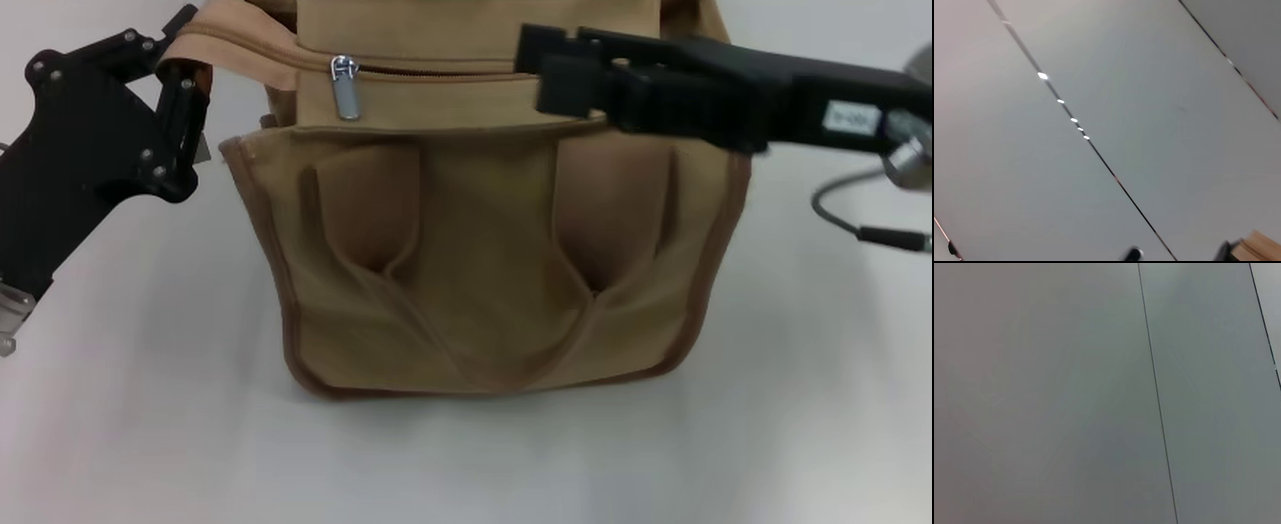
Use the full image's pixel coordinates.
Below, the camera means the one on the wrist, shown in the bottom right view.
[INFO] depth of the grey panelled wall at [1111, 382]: 60.1 centimetres.
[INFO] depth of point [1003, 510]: 45.0 centimetres.
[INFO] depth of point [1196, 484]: 66.2 centimetres.
